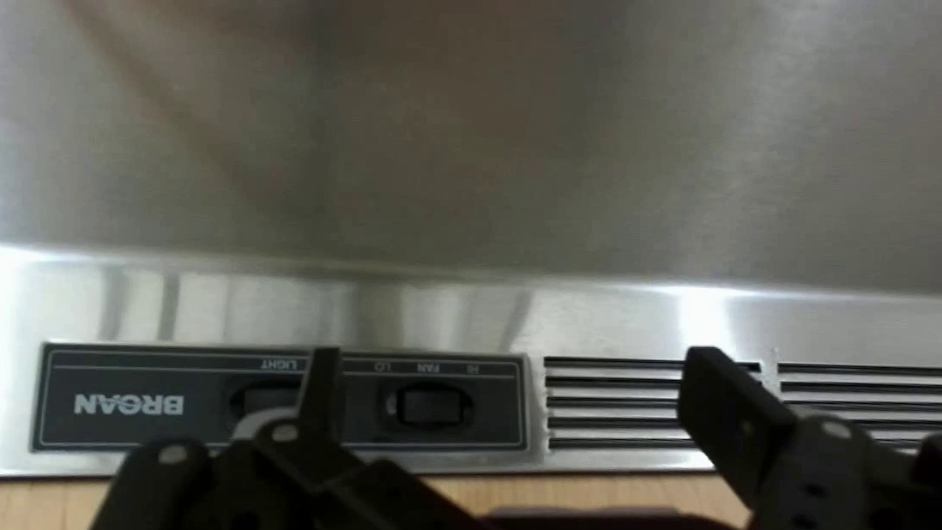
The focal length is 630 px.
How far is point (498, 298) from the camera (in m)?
0.208
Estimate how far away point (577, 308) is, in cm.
21.3
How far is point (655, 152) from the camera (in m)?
0.166
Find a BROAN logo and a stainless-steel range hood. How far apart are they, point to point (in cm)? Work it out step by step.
BROAN logo: at (128, 404), depth: about 18.0 cm
Stainless-steel range hood: at (588, 183), depth: about 17.4 cm
Difference across the image: about 14.4 cm
Depth difference = 18.0 - 17.4 = 0.6 cm
Distance = sqrt(difference across the image^2 + depth difference^2) = sqrt(14.4^2 + 0.6^2) = 14.4 cm
